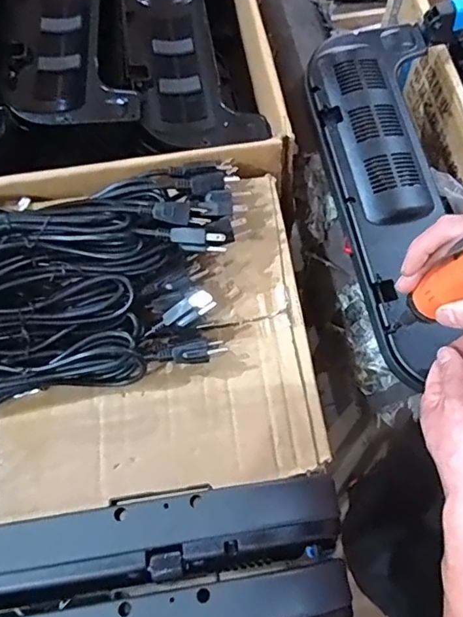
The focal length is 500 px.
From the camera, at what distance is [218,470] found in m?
0.48

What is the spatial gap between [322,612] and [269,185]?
1.388 feet

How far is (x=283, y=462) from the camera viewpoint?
1.578ft

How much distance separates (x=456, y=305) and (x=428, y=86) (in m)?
0.52

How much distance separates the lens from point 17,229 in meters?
0.49

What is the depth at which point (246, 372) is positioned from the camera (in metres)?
0.52

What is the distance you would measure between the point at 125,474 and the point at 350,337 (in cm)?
29.2

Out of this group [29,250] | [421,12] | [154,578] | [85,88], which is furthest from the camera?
[421,12]

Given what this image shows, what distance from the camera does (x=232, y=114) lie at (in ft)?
2.18

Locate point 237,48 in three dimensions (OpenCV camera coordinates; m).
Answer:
(0.012, -0.421, 0.811)

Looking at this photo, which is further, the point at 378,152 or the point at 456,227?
the point at 378,152

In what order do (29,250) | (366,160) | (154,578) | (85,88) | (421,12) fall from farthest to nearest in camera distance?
(421,12), (85,88), (366,160), (29,250), (154,578)

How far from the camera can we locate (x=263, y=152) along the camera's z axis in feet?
1.87

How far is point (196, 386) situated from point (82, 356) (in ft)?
0.38

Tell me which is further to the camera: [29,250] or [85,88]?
[85,88]

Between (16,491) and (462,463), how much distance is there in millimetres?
405

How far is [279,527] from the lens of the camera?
0.34 m

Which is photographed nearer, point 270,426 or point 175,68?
point 270,426

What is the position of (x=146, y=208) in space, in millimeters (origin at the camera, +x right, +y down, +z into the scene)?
(-84, -100, 508)

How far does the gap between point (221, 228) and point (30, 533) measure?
1.005 ft

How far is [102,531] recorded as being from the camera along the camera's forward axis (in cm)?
33.6

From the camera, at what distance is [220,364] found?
53.2 cm

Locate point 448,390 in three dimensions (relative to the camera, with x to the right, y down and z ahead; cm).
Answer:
(19.5, 7.3, 43.1)
